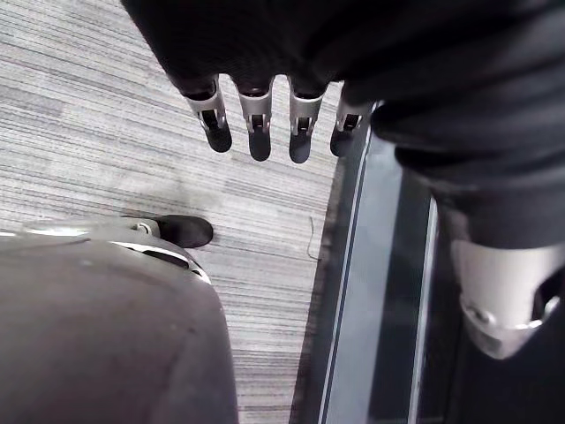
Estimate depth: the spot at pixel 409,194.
59.7 centimetres

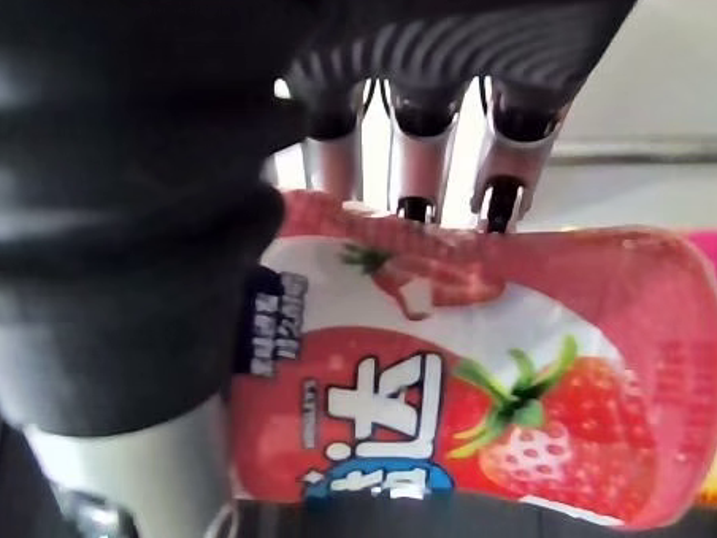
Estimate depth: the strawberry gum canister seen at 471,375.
9.3 centimetres

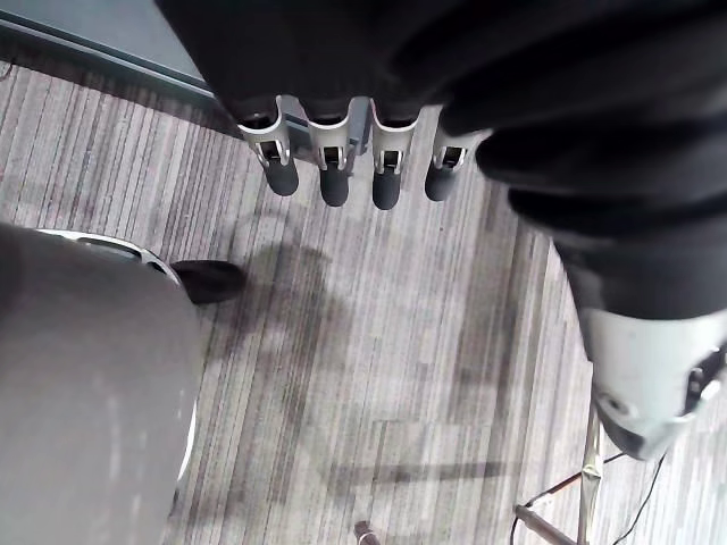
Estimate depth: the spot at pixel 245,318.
57.6 centimetres

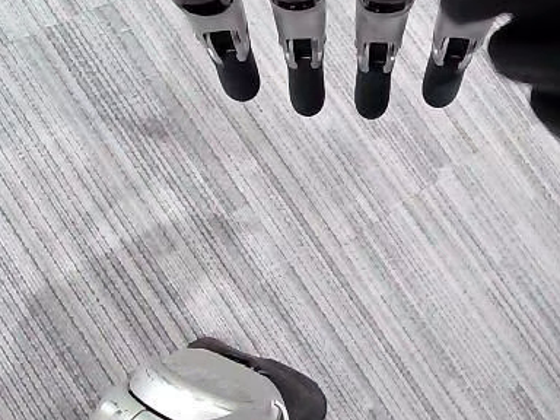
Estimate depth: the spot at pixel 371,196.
63.6 centimetres

